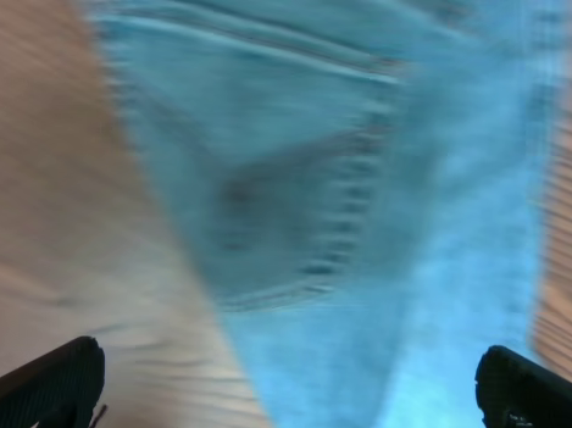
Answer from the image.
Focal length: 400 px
Q1. Do the jaws appear to the right of the jeans located at (338,121)? Reply YES or NO.
A1. NO

Q2. Determine whether a 9 cm forward translation of the gripper leaves the fingertips short of the point level with the jeans located at (338,121). Reply YES or NO.
A2. YES

Q3. Hey, if I want the gripper to keep clear of the jeans located at (338,121), should it head down or up in the picture?
A3. down

Q4. Would a 20 cm forward shift leave the gripper's fingertips short of the back pocket located at (255,104)? Reply YES or NO.
A4. NO

Q5. Hey, the gripper's getting a bit close to the back pocket located at (255,104) — which way should it scoot sideways to line up?
A5. left

